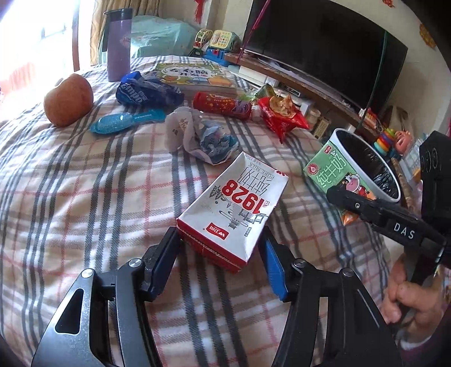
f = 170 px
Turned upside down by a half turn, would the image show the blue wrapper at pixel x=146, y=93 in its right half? yes
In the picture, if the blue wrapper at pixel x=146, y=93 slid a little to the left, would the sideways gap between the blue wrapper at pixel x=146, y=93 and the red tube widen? yes
